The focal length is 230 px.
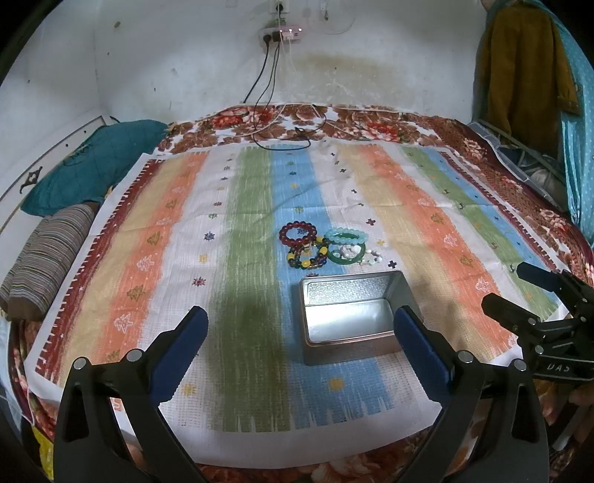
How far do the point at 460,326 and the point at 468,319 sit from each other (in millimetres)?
25

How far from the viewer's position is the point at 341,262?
388 millimetres

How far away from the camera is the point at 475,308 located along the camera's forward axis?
0.305 m

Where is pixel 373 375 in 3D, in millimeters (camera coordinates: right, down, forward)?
(91, 163, 242)

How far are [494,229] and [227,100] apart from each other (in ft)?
3.814

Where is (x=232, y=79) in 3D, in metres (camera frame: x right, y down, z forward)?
(-0.311, -0.755, 0.808)

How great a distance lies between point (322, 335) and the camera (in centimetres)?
29.0

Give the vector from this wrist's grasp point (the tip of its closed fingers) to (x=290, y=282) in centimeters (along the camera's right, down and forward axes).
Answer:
(-1.6, 2.4, 22.6)

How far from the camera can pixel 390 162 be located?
0.691 meters

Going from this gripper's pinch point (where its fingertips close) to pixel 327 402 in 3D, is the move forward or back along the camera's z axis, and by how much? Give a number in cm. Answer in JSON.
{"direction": "forward", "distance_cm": 8.8}

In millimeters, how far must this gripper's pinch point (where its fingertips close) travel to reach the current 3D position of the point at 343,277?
167

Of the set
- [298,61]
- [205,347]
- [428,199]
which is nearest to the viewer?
[205,347]

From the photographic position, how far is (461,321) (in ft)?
0.946

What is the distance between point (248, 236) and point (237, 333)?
197 millimetres

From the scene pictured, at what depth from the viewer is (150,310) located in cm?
29.6

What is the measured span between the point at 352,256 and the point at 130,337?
39.7cm

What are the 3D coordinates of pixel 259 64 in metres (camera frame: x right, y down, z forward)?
(-0.185, -0.808, 0.771)

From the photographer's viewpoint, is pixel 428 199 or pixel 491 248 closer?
pixel 491 248

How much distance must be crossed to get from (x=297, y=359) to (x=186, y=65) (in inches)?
46.80

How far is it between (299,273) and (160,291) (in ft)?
0.785

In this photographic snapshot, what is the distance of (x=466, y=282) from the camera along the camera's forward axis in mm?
350

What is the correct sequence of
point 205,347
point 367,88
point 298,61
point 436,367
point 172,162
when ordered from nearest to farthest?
point 436,367 → point 205,347 → point 172,162 → point 298,61 → point 367,88

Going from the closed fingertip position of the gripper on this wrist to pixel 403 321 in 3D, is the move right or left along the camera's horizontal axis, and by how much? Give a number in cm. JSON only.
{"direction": "right", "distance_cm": 5.1}

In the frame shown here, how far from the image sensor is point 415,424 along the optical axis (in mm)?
181

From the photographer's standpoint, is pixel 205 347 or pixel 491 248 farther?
pixel 491 248

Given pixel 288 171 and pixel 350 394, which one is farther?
pixel 288 171

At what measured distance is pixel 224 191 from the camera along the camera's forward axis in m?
0.540
